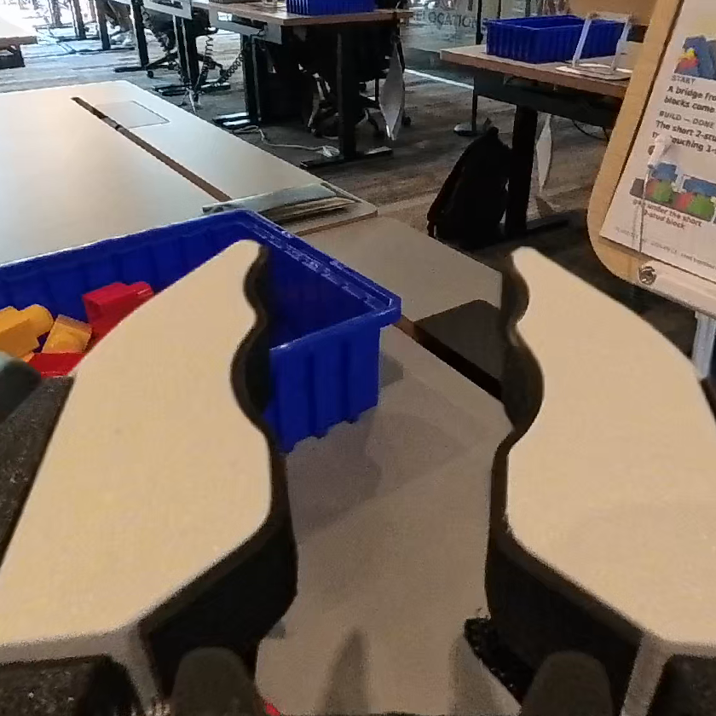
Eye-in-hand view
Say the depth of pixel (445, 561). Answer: Roughly 458 mm.
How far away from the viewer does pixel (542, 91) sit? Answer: Roughly 2069 mm.
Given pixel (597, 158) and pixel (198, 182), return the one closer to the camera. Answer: Pixel (198, 182).
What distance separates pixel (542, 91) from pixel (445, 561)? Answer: Roughly 1960 mm.
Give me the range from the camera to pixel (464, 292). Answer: Roughly 772 mm.
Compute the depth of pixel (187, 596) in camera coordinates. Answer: Roughly 68 mm.
